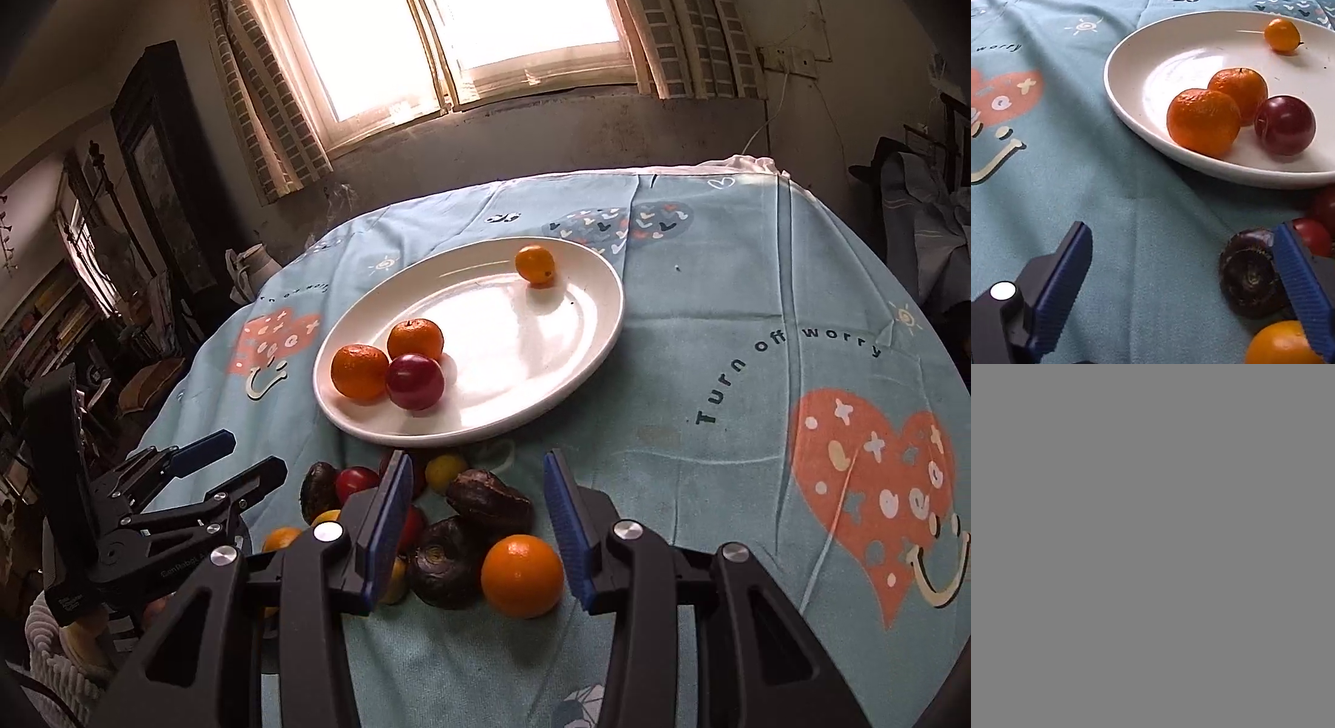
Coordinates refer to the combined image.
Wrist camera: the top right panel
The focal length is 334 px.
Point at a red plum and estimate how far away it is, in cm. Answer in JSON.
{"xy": [1285, 125], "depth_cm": 19.7}
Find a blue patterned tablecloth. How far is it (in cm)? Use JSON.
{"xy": [1126, 229], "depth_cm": 18.2}
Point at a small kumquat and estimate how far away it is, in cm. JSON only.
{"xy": [1282, 35], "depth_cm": 32.1}
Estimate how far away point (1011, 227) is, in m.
0.175
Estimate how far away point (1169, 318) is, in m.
0.145
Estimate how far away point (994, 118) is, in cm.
24.3
